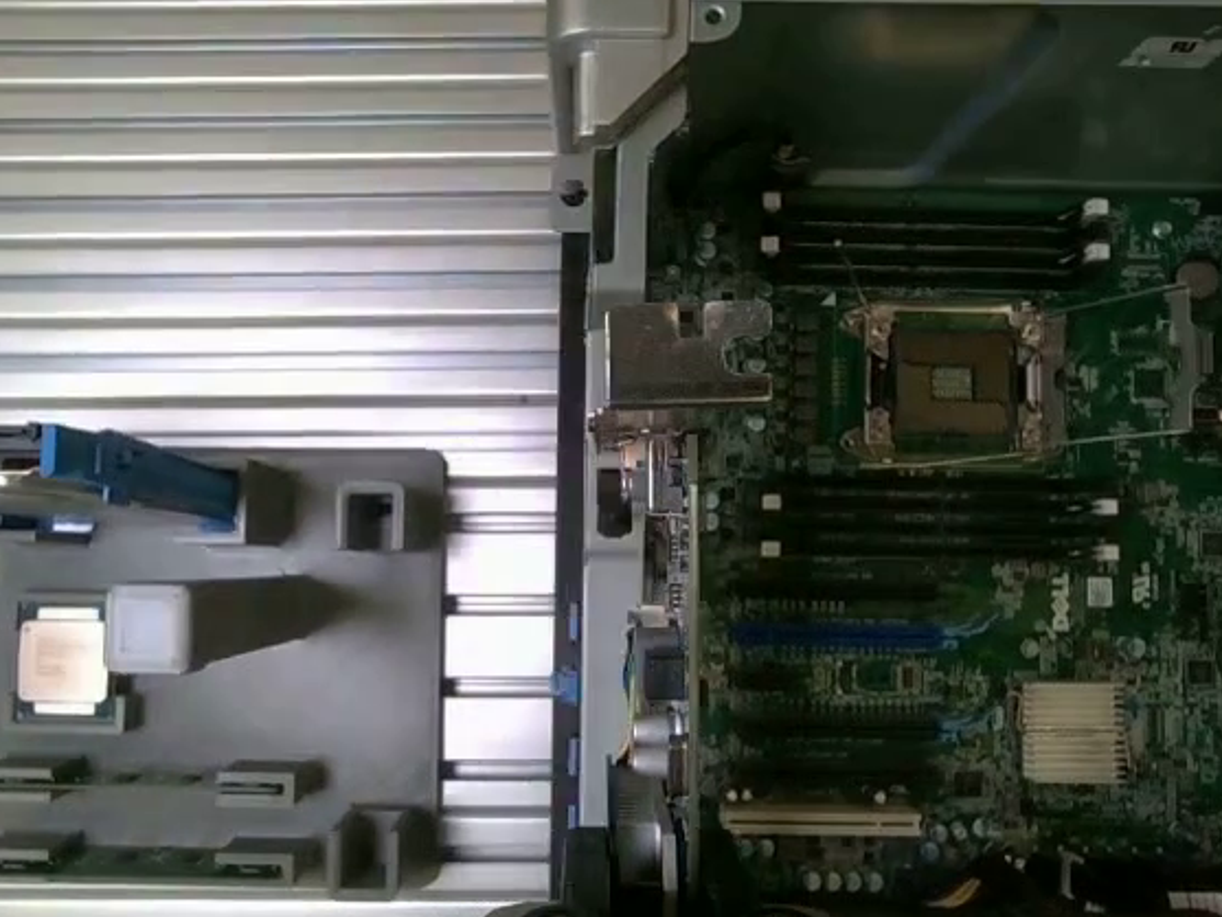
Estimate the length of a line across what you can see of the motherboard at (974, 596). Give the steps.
Real span ≈ 30.0 cm
Endpoints: (948, 194), (991, 849)
Span in pixels = sqrt((991 - 948)^2 + (849 - 194)^2) = 656 px
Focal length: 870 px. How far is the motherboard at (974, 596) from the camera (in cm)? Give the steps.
Distance = focal length * real span / span in pixels = 870 * 30.0 / 656 = 39.8 cm
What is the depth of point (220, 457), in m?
0.41
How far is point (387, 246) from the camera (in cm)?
42.4
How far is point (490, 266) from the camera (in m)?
0.42
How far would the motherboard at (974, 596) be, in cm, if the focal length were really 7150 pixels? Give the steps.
Distance = focal length * real span / span in pixels = 7150 * 30.0 / 656 = 327.0 cm
